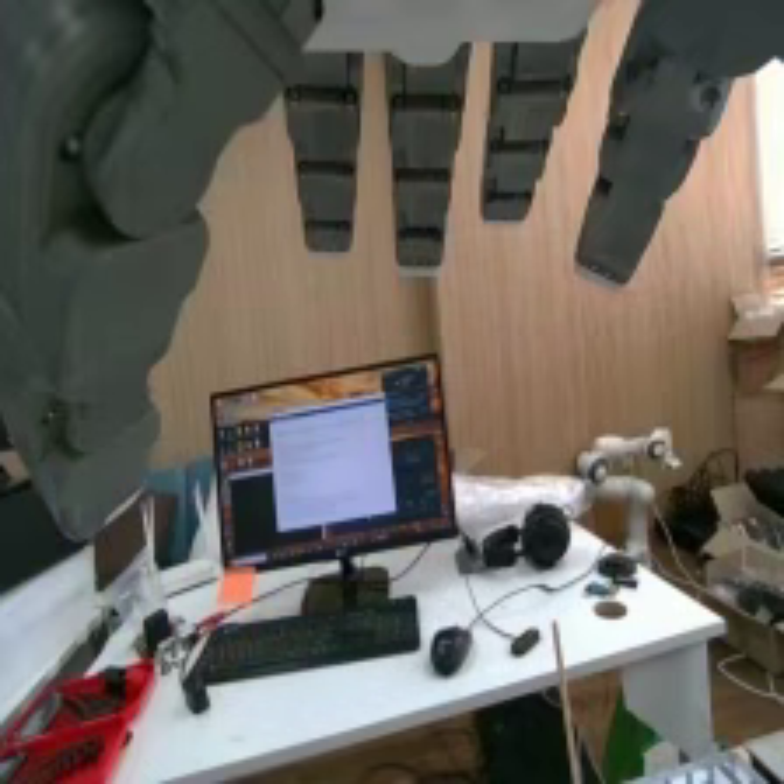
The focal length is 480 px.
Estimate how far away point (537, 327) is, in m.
2.65
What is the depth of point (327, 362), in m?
2.65
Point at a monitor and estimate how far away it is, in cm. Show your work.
Position in the image: (344, 463)
Opposite edges: (217, 481), (446, 449)
Span in the image = √((446 - 217)² + (481 - 449)²) = 231 px
Real span ≈ 51.7 cm
Depth = focal length × real span / span in the image = 480 × 51.7 / 231 = 107.4 cm
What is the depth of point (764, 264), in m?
2.91
